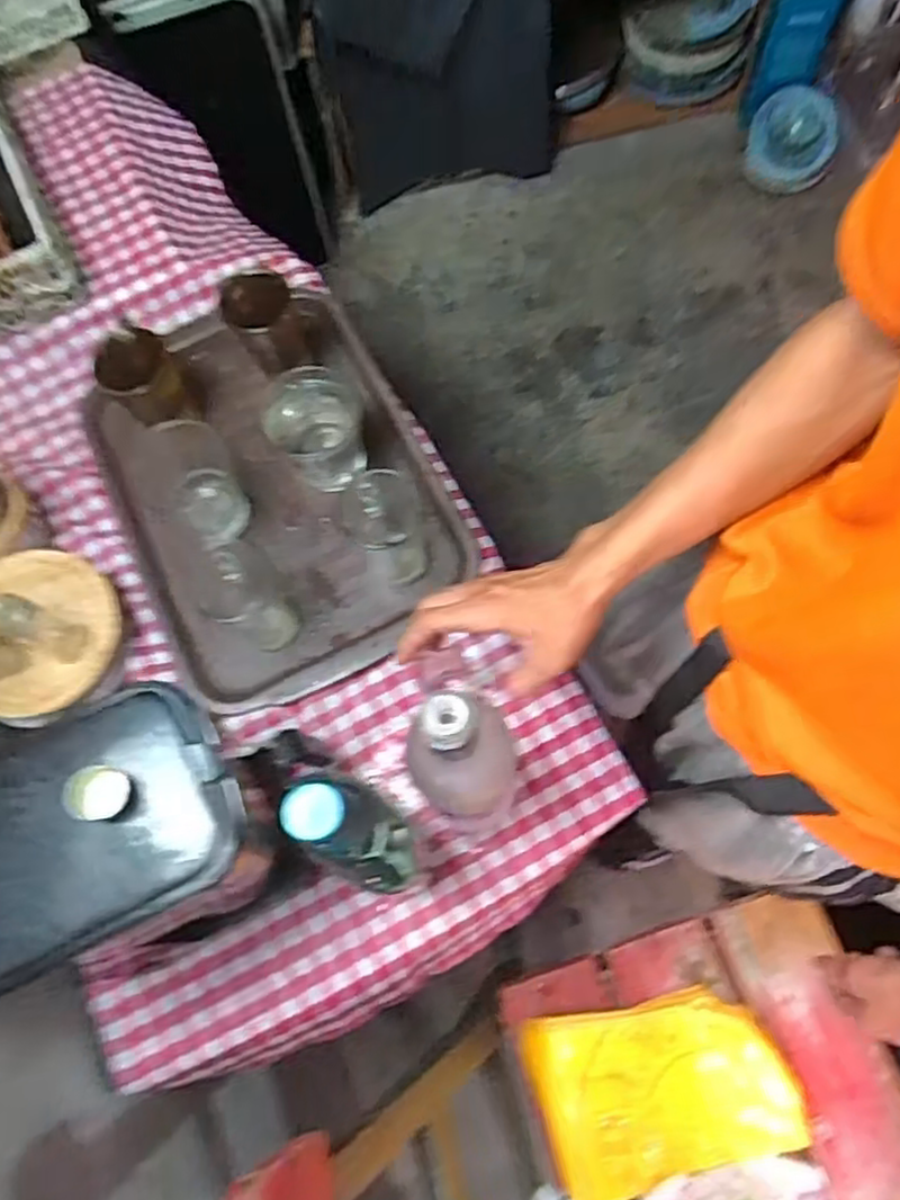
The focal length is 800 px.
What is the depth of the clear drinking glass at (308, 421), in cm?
78.2
